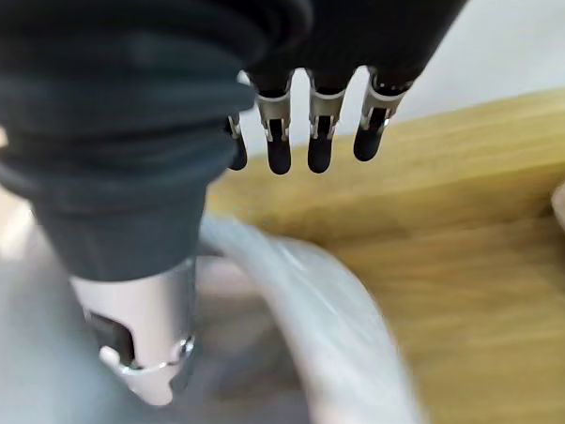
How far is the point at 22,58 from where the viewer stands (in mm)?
35

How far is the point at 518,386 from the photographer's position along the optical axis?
0.376ft

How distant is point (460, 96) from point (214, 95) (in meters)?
0.210

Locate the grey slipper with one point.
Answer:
(297, 304)

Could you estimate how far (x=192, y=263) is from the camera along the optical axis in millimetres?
66

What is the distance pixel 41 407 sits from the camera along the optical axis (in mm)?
80

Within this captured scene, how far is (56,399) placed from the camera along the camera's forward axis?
0.080 m

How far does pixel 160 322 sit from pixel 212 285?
0.100 meters

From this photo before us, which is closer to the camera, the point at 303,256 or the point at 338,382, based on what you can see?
the point at 338,382

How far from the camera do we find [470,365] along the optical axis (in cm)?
12.3

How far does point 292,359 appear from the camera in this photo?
0.112m

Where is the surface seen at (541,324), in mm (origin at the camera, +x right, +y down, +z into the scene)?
(109, 48, 131)

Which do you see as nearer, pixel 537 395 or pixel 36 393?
pixel 36 393

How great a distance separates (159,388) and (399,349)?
10.8 centimetres

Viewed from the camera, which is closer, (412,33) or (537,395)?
(412,33)

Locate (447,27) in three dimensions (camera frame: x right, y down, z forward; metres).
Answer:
(0.034, -0.039, 0.066)

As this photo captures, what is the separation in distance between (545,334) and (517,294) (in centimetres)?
2.2

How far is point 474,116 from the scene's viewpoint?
0.618 feet
